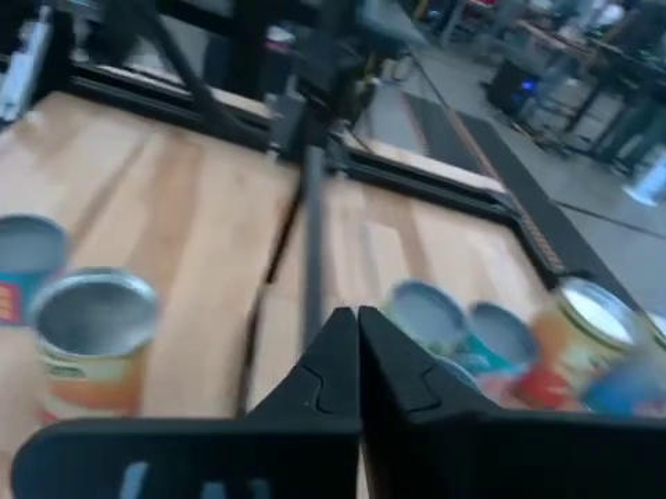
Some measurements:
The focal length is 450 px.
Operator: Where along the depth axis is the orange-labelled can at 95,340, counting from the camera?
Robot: 24.1 cm
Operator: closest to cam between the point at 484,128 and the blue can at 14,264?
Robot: The blue can at 14,264
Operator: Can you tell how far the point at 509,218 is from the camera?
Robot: 77.4 cm
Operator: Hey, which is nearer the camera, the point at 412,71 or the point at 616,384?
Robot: The point at 616,384
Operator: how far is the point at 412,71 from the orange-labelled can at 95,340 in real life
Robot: 510.1 cm
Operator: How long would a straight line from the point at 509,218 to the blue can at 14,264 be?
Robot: 70.7 cm
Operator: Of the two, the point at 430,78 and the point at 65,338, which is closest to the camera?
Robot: The point at 65,338
